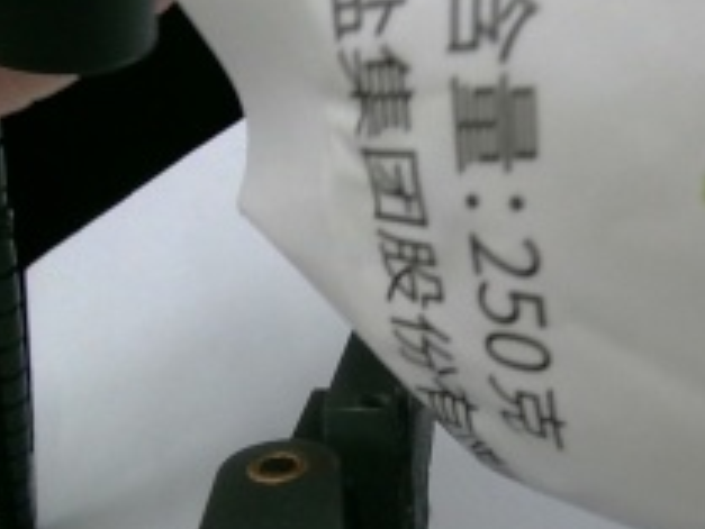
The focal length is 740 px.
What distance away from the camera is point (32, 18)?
0.310ft

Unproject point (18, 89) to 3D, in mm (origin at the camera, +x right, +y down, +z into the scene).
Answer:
(-46, -24, 114)

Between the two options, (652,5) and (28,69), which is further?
(28,69)

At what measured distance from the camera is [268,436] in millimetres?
234

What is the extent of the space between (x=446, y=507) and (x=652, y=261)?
14.8 centimetres

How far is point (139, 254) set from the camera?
36.4 centimetres

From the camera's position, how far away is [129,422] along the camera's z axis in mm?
276

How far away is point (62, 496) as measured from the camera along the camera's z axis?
0.267 meters

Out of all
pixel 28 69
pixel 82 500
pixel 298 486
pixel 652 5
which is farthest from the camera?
pixel 82 500

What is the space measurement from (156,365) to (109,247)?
4.44 inches

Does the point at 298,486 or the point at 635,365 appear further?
the point at 298,486

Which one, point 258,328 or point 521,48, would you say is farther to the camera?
point 258,328

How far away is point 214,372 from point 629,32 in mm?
242

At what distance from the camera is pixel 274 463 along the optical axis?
0.264 ft

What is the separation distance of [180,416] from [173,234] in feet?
0.394

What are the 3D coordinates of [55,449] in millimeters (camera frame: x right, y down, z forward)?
(-108, 69, 288)

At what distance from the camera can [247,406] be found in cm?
24.9

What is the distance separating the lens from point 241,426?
0.244 m

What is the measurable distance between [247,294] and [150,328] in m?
0.047

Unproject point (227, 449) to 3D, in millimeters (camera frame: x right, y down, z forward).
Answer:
(-38, 59, 239)

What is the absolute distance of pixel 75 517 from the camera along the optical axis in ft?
0.837

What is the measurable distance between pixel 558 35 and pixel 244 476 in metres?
0.054

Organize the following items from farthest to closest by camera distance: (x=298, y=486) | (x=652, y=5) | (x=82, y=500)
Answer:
1. (x=82, y=500)
2. (x=298, y=486)
3. (x=652, y=5)
